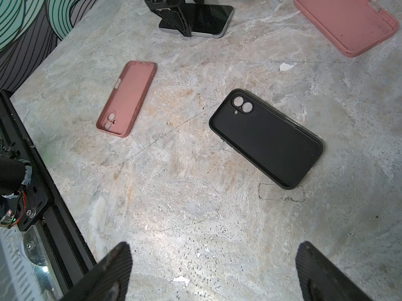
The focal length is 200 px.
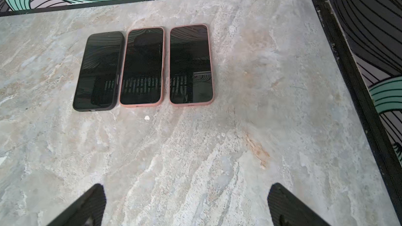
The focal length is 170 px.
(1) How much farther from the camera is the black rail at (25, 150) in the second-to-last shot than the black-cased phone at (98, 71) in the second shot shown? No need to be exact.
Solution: 4 inches.
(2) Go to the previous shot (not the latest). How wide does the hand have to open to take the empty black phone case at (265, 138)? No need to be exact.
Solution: ~3 inches.
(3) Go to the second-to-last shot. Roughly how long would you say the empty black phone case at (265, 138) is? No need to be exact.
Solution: ~6 inches.
